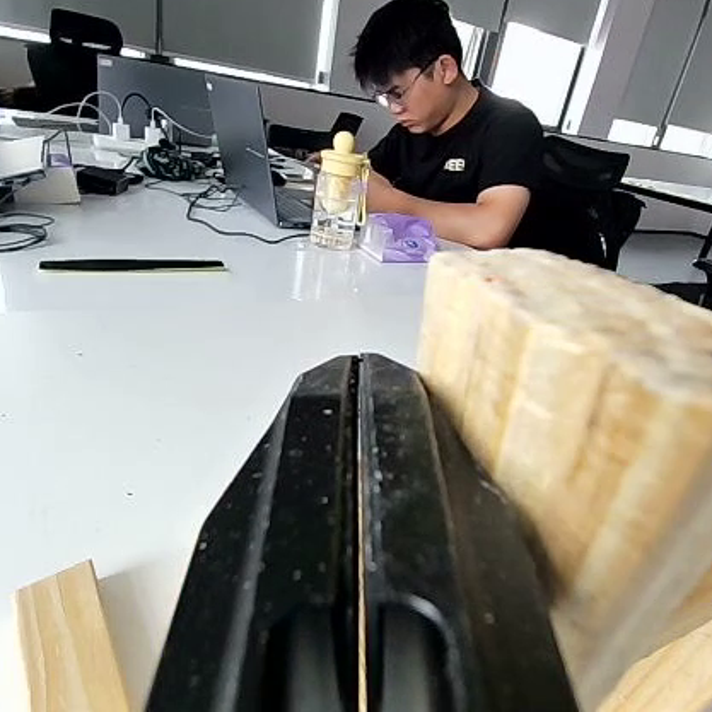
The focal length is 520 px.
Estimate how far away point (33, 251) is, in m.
0.648
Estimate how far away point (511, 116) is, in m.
1.113
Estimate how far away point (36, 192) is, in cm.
82.0
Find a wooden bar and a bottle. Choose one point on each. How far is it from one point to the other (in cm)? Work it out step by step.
Wooden bar: pixel (632, 414), depth: about 6.0 cm
Bottle: pixel (340, 181), depth: about 84.2 cm
Offset in the image plane: about 26.4 cm
Depth offset = 84.2 - 6.0 = 78.2 cm
Straight-line distance = sqrt(offset in the image plane^2 + depth offset^2) = sqrt(26.4^2 + 78.2^2) = 82.5 cm
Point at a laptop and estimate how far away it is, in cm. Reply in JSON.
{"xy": [234, 98], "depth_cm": 94.1}
